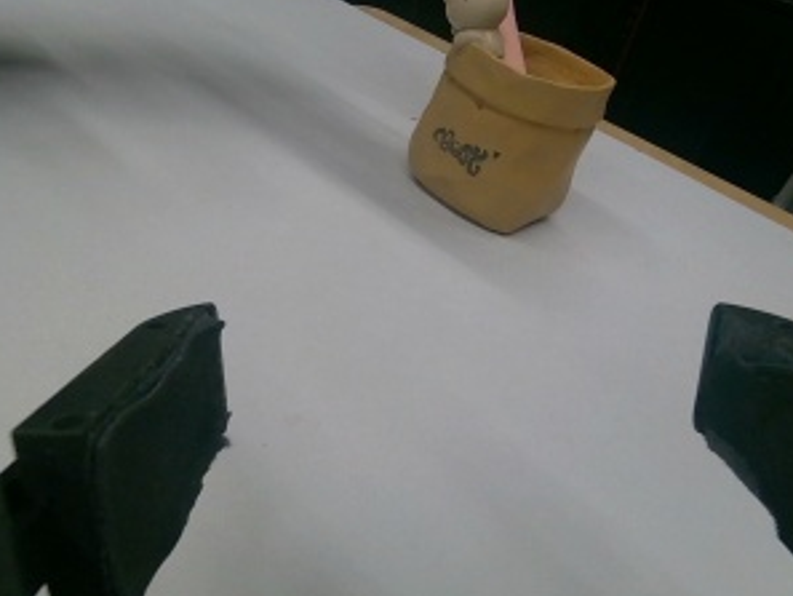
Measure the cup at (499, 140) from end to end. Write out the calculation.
Actual size ~ 10.2 cm
Endpoints: (465, 218), (543, 42)
Apparent size = sqrt((543 - 465)**2 + (218 - 42)**2) = 193 px
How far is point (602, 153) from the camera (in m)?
0.42
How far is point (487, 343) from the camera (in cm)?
22.3
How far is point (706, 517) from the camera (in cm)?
18.2
